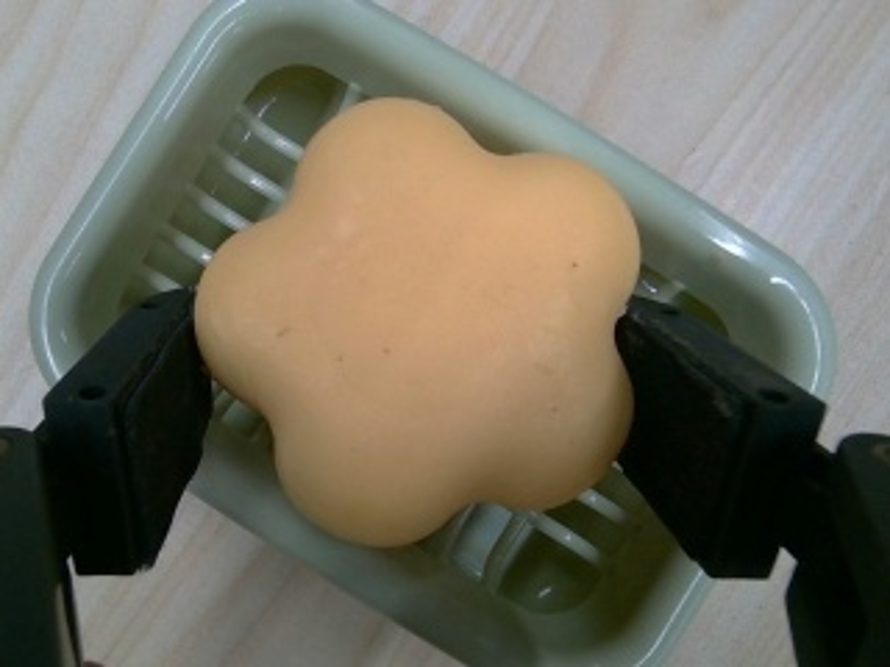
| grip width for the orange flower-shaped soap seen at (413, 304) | 5.8 centimeters |
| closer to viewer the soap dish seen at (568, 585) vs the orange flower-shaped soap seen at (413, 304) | The orange flower-shaped soap |
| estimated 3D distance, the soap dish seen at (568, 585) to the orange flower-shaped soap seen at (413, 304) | 7.1 centimeters |
